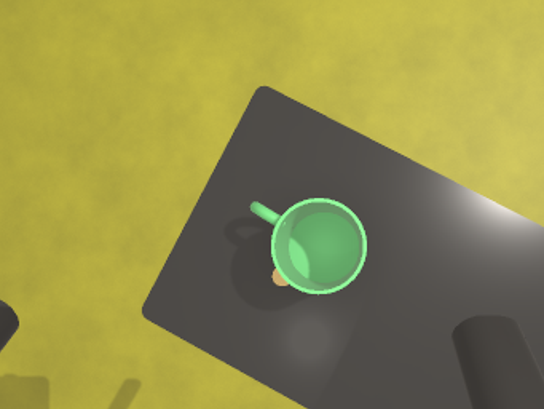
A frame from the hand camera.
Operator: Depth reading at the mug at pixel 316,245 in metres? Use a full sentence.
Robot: The mug at pixel 316,245 has a depth from the camera of 0.486 m.
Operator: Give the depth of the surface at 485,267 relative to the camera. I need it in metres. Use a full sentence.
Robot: The range from the camera to the surface at 485,267 is 0.461 m.
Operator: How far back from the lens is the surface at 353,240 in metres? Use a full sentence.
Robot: The scene depth at the surface at 353,240 is 0.481 m.
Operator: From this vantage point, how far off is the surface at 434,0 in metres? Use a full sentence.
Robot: The surface at 434,0 lies at roughly 0.499 m from the camera.
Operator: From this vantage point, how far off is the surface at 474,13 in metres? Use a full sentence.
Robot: The surface at 474,13 lies at roughly 0.491 m from the camera.
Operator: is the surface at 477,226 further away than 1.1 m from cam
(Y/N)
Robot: N
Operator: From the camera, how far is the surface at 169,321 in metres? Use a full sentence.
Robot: The estimated depth of the surface at 169,321 from the camera is 0.506 m.
